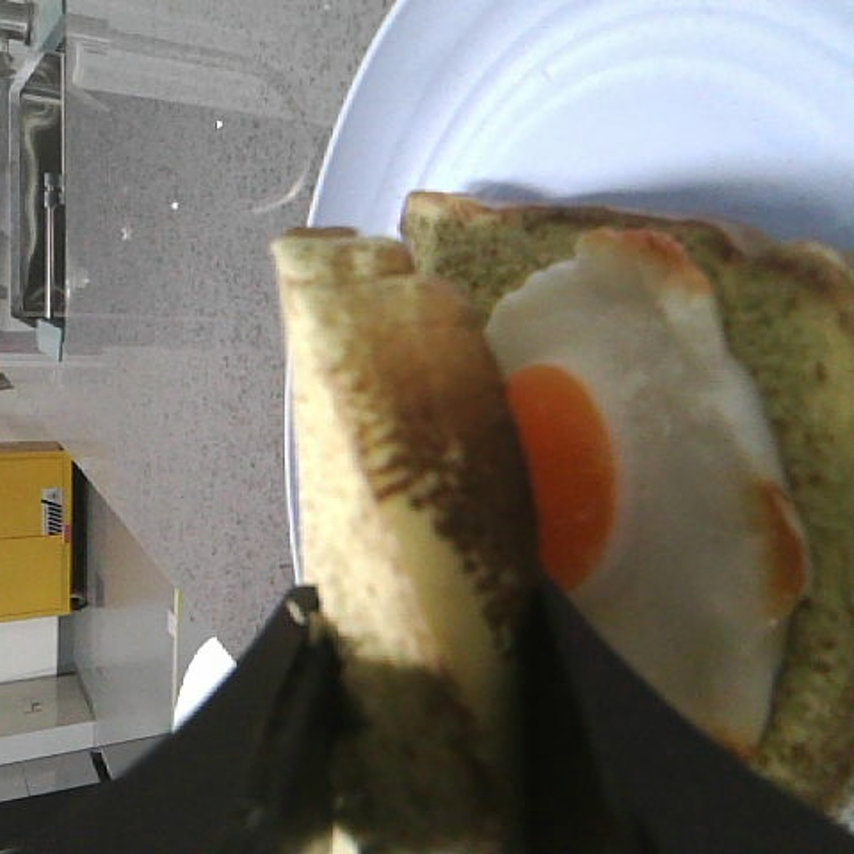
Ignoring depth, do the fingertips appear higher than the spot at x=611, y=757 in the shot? Yes
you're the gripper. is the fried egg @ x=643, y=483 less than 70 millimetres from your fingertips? Yes
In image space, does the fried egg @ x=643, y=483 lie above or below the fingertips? Above
